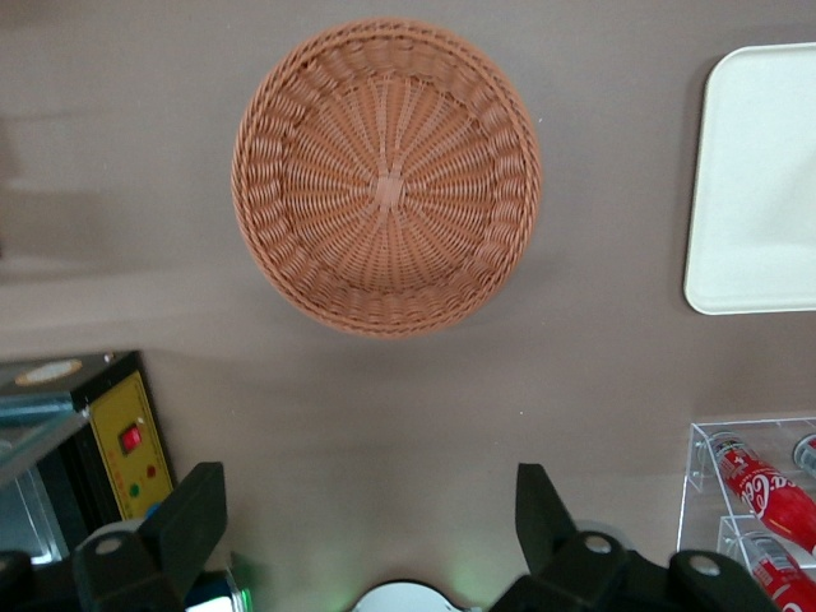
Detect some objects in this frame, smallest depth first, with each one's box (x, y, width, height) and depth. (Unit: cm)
- black and yellow machine: [0, 352, 173, 212]; 47.1 cm
- red Coca-Cola bottle: [709, 432, 107, 124]; 47.7 cm
- clear acrylic box: [0, 468, 69, 97]; 49.4 cm
- red Coca-Cola bottle: [740, 532, 76, 80]; 49.5 cm
- round wicker basket: [232, 19, 310, 319]; 50.6 cm
- white rectangular tray: [685, 43, 131, 272]; 52.5 cm
- clear acrylic box: [677, 417, 139, 162]; 62.4 cm

